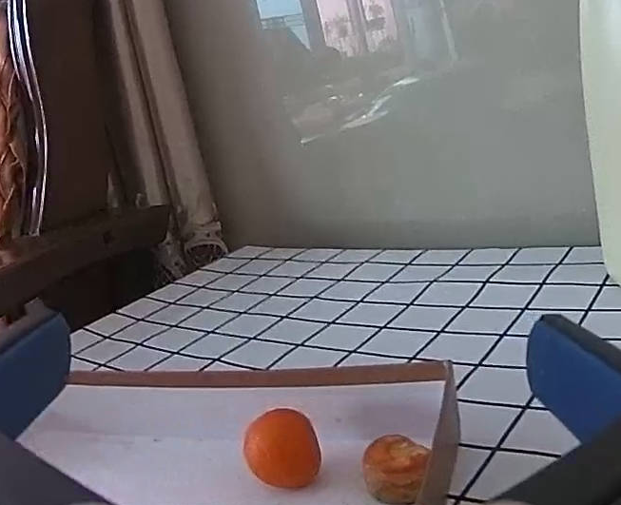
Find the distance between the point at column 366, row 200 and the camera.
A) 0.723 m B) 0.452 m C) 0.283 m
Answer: A
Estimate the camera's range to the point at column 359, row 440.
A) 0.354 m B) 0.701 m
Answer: A
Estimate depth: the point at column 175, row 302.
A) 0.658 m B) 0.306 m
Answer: A
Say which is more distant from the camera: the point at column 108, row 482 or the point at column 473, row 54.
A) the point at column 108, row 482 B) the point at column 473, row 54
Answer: B
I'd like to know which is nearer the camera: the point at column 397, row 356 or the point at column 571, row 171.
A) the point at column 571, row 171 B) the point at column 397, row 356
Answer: B
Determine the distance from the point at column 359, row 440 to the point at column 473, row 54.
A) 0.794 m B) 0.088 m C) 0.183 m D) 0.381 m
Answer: D
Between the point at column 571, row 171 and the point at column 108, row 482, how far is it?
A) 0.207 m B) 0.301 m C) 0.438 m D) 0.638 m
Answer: C
